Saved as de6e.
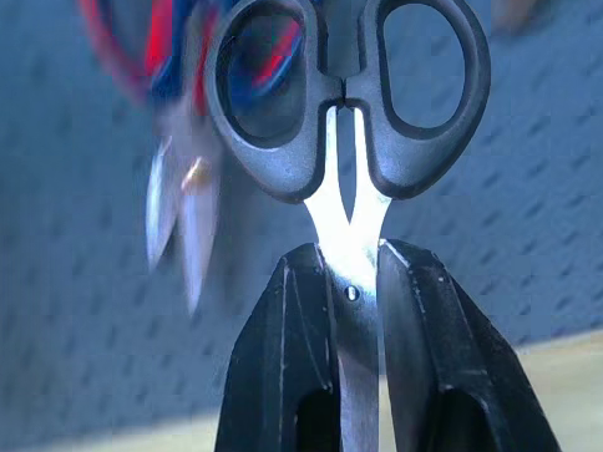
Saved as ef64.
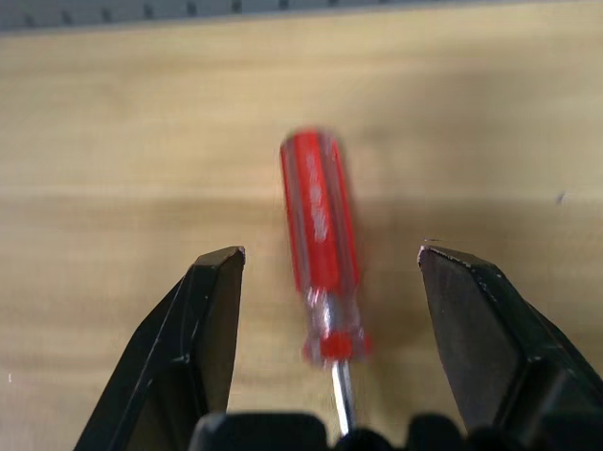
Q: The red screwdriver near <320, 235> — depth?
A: about 12.3 centimeters
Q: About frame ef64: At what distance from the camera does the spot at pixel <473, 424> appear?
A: about 7.5 centimeters
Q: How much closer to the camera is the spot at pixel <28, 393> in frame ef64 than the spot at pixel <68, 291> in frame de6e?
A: 12.4 centimeters
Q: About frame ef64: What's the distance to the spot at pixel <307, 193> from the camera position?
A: about 12.9 centimeters
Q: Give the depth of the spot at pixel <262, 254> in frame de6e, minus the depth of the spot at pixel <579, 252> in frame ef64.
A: 12.8 centimeters
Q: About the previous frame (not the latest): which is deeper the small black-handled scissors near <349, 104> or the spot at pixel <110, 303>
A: the spot at pixel <110, 303>
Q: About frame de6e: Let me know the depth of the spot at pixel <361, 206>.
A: about 10.0 centimeters
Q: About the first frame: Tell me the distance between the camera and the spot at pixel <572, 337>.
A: about 32.0 centimeters
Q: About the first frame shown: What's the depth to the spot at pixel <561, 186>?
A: about 26.1 centimeters
